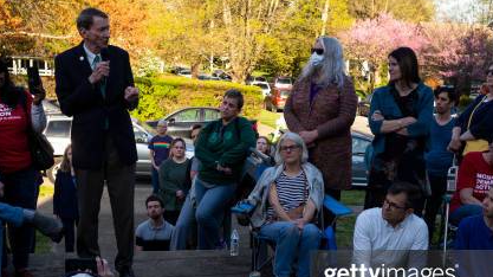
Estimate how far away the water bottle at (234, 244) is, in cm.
594.9
